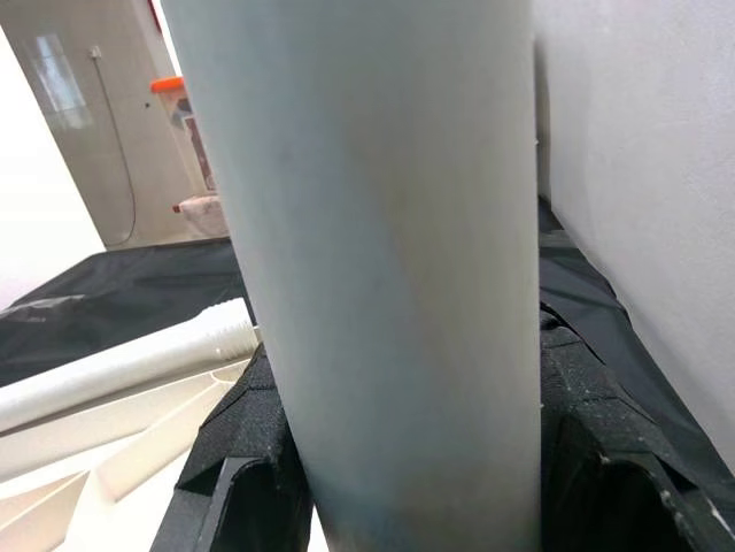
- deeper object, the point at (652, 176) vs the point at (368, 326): The point at (652, 176)
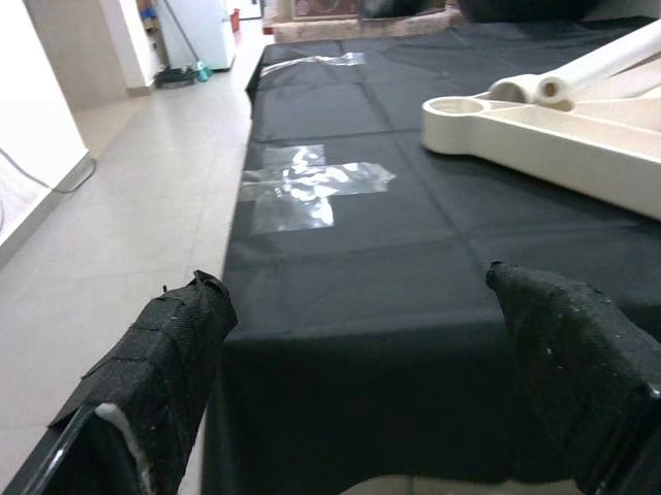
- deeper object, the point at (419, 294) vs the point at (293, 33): The point at (293, 33)
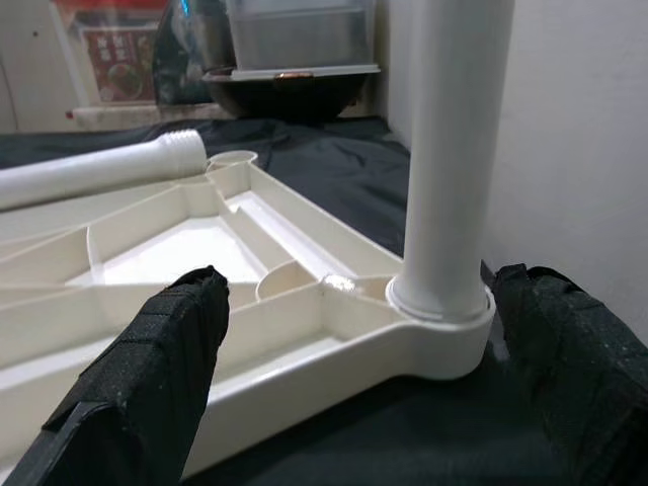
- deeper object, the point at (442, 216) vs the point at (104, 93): The point at (104, 93)
